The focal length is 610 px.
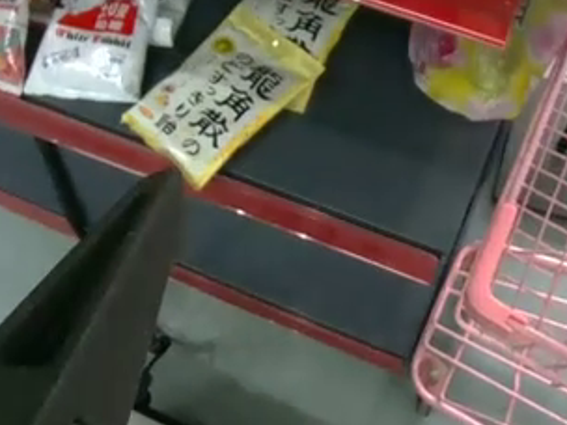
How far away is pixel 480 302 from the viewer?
0.372m

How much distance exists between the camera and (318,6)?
71.7cm

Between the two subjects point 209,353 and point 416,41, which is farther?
point 209,353

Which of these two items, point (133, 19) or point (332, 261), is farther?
point (332, 261)

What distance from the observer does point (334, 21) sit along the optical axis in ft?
2.320

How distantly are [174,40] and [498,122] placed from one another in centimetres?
38.7

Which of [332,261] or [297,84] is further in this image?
[332,261]

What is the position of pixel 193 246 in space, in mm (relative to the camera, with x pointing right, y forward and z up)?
(-152, 1089, -60)

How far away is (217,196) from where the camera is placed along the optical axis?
0.700 meters

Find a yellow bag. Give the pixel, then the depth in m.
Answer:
[241, 86], 0.685 m

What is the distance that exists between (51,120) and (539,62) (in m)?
0.546

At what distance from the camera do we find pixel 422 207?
2.088ft

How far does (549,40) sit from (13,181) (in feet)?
3.233

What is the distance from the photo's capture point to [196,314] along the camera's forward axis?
1170 mm

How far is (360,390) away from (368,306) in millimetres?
181

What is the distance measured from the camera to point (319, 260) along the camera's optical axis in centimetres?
103.9

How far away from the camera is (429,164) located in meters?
0.653

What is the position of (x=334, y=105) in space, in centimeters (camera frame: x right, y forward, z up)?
(5.8, 69.1, 12.0)
